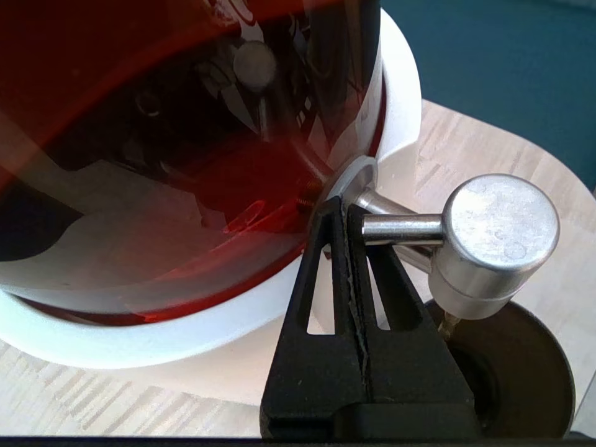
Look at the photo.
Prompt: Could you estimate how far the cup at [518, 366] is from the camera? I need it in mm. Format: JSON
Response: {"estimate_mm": 187}

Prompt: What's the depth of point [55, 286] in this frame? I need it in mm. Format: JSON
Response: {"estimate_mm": 113}

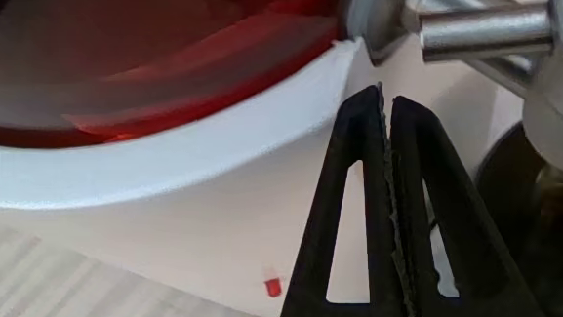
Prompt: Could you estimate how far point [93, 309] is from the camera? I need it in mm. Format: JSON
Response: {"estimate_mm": 381}

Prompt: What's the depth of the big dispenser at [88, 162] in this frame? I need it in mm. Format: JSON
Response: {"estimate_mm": 131}

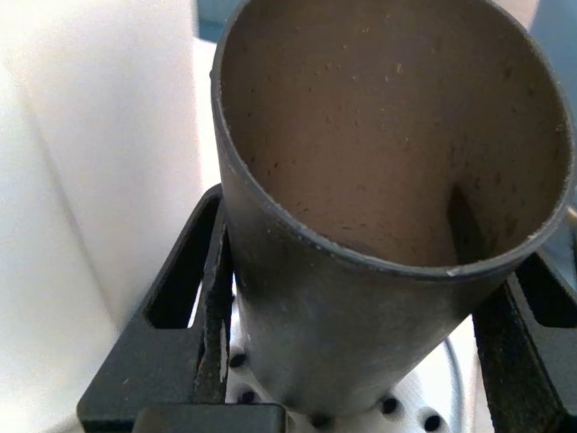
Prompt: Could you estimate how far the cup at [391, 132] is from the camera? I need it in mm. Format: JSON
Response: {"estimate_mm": 121}

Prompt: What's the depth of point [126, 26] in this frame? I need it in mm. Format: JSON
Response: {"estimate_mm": 120}

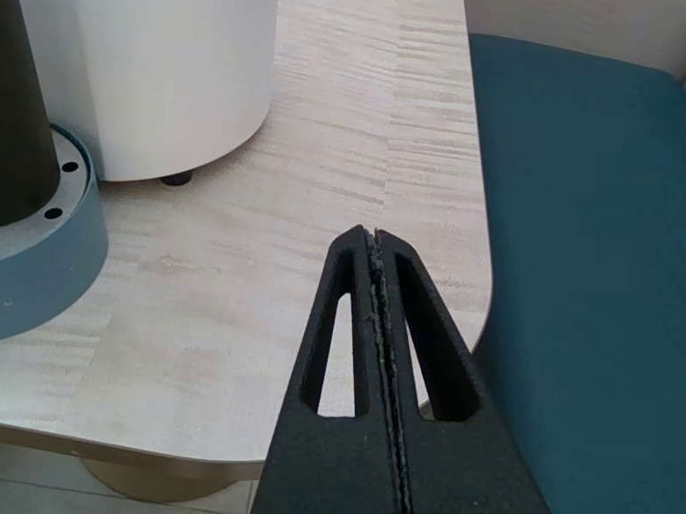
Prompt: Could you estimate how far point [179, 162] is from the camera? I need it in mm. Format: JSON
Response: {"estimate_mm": 312}

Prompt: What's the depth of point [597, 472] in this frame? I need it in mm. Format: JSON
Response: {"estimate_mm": 510}

